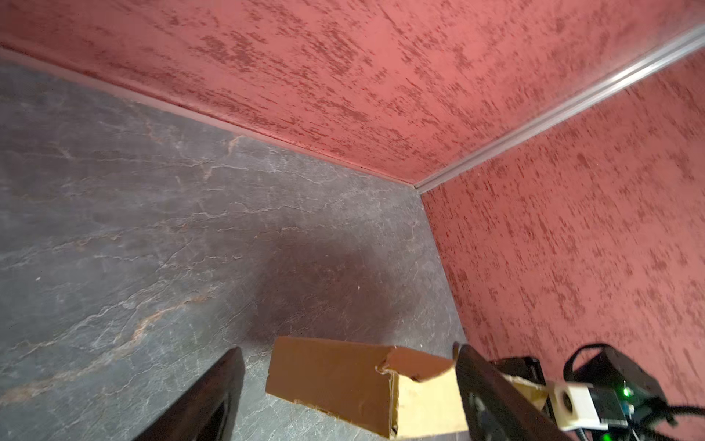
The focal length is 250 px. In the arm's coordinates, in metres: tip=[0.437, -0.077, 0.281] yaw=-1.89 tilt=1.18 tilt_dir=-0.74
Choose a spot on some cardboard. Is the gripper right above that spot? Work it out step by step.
Cardboard: pixel (387, 389)
Spot straight below the gripper: (163, 374)
Error right in the picture ≈ 0.085 m
Error up in the picture ≈ -0.011 m
Picture right, in the arm's axes = (cos(yaw), sin(yaw)) = (cos(-1.89), sin(-1.89)) = (-0.314, -0.949)
Picture up, in the arm's axes = (-sin(yaw), cos(yaw)) = (0.949, -0.314)
Move = error right × picture right + error up × picture up = 0.085 × (-0.314, -0.949) + (-0.011) × (0.949, -0.314) = (-0.037, -0.077) m
Goal = tip + move = (0.437, -0.077) + (-0.037, -0.077) = (0.400, -0.154) m
Length of the move = √((-0.037)² + (-0.077)²) = 0.085 m
Lined up (within 0.02 m)? 0.085 ≥ 0.02, so no
